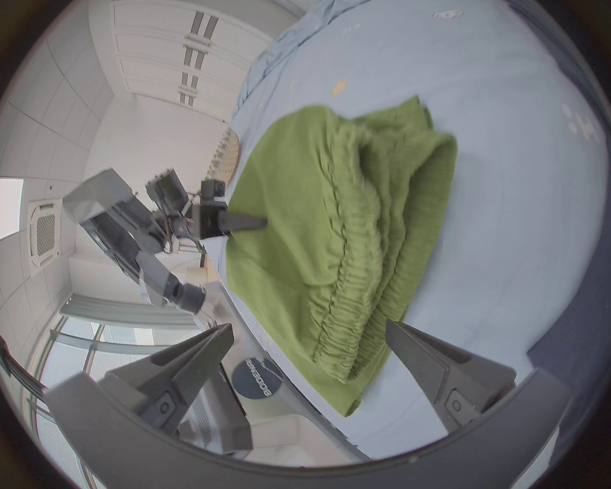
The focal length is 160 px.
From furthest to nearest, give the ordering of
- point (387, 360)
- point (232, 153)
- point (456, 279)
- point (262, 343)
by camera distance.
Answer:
point (232, 153), point (262, 343), point (387, 360), point (456, 279)

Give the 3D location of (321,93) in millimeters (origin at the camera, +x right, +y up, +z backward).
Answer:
(28, 262, -221)

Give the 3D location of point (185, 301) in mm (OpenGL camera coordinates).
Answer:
(-326, -152, -377)

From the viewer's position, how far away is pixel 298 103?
0.895ft

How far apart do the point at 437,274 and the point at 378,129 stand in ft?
0.45

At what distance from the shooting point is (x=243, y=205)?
0.729 ft

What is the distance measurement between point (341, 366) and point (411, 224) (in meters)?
0.11

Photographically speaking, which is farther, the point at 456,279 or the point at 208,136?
the point at 208,136

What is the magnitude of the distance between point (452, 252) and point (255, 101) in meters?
0.87

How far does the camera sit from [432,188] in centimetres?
9.9

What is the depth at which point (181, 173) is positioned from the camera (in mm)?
2406

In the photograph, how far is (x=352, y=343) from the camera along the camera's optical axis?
0.344 feet

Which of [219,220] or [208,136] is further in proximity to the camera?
[208,136]

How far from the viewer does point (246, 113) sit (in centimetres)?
63.4

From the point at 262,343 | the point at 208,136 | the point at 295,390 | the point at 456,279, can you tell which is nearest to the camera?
the point at 456,279

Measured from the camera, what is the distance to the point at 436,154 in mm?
94

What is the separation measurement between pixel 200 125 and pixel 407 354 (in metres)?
3.00

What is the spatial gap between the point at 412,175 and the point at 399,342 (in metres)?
0.11

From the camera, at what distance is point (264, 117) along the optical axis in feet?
1.32

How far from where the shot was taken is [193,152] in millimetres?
2175

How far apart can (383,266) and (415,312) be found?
0.141ft

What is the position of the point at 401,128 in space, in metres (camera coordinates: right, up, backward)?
(0.085, 0.104, -0.114)

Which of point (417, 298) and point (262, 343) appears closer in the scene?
point (417, 298)
